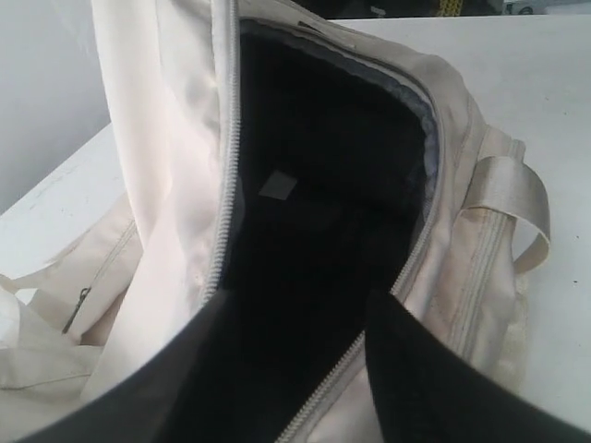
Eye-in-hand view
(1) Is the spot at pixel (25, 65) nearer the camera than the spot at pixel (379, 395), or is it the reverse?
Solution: The spot at pixel (379, 395).
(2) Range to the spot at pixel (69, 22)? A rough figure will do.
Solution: About 72 cm.
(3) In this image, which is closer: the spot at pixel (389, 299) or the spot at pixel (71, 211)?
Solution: The spot at pixel (389, 299).
